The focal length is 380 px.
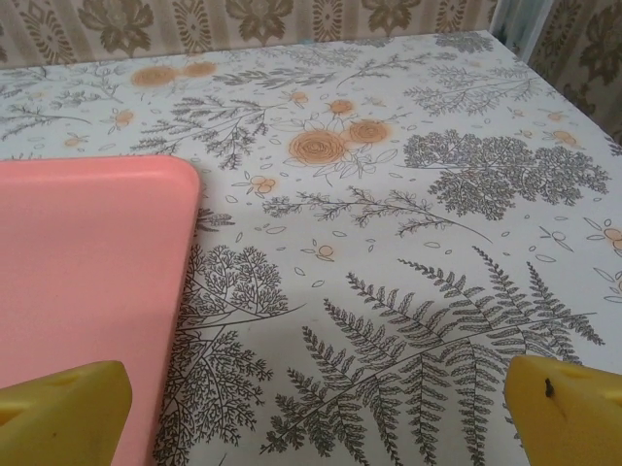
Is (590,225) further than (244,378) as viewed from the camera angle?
Yes

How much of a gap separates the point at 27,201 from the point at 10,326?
0.089 meters

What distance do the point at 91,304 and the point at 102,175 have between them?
0.097 m

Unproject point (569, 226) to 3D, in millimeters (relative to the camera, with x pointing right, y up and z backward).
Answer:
(148, 3, -217)

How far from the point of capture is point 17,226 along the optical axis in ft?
0.710

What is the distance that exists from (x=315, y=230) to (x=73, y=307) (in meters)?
0.128

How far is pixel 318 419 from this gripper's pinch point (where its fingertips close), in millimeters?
70

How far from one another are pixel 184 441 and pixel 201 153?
0.598 ft

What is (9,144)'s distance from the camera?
27.5 centimetres

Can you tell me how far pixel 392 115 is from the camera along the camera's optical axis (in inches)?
11.61

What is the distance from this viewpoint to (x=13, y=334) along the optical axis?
0.173 meters

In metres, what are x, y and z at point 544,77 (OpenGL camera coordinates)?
(0.256, 0.173, -0.416)

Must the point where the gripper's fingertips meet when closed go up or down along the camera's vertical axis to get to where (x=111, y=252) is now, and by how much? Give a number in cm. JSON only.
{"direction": "up", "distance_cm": 2.5}

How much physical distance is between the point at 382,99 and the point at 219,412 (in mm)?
257

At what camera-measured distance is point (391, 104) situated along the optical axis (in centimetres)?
30.4

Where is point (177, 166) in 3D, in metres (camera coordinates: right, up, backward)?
(-0.086, 0.042, -0.238)

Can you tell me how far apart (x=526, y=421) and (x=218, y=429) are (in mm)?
112

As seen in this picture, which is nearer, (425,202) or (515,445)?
(515,445)

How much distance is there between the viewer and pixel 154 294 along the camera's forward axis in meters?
0.186

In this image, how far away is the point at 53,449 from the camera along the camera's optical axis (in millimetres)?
68

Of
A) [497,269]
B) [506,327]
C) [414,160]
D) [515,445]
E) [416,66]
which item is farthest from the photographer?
[416,66]

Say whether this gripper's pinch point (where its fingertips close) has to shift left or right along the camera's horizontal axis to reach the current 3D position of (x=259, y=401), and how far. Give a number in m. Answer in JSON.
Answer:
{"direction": "left", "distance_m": 0.023}

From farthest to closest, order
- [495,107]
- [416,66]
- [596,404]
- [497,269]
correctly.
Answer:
[416,66]
[495,107]
[497,269]
[596,404]

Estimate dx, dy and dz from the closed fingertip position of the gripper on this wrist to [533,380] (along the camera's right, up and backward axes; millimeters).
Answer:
(48, 3, 10)

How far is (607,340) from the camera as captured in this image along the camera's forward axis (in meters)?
0.172

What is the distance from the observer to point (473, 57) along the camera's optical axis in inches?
14.08

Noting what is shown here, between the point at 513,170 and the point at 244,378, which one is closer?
the point at 244,378
